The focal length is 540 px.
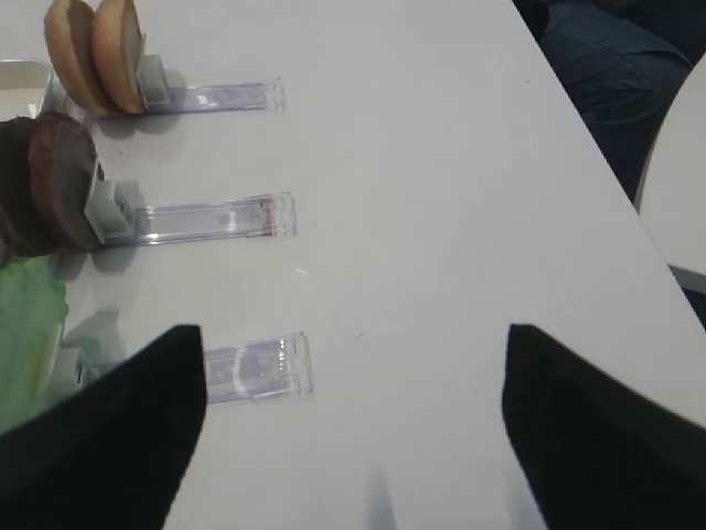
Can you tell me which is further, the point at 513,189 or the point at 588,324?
the point at 513,189

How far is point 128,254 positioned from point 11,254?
0.066 meters

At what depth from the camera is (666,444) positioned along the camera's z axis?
7.2cm

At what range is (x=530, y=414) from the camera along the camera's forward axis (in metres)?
0.107

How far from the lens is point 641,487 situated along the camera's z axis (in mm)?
70

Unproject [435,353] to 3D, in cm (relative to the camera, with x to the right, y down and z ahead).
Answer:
(4.8, 6.4, 32.9)

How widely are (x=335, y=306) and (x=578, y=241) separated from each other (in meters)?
0.188

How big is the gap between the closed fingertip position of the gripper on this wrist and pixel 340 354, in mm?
207

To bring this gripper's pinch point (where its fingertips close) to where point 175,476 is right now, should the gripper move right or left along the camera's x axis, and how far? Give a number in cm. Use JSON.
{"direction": "left", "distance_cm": 3.5}

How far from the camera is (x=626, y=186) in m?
0.642

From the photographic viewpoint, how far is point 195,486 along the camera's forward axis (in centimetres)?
27.7

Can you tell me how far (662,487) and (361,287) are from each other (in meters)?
0.294

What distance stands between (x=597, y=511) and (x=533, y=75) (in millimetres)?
499

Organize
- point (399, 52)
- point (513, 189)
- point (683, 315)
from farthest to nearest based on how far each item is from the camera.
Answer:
1. point (399, 52)
2. point (513, 189)
3. point (683, 315)

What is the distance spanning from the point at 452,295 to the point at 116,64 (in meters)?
0.288

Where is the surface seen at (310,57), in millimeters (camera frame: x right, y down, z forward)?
(-43, -181, 515)

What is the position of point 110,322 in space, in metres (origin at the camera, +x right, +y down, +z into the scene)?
(-0.149, 0.045, 0.330)

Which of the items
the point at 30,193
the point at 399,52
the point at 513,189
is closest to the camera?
the point at 30,193

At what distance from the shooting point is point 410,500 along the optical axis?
28.1cm

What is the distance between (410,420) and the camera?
0.305 metres

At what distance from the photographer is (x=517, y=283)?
36.9cm

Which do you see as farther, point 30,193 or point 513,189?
point 513,189

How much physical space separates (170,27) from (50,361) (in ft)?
1.252

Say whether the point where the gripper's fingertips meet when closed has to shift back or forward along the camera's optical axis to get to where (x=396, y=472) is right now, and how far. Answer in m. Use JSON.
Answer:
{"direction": "forward", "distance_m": 0.166}

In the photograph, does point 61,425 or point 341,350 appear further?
point 341,350

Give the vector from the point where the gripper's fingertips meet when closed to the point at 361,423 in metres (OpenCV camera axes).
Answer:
(0.003, 0.073, 0.179)

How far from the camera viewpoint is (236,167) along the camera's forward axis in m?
0.422
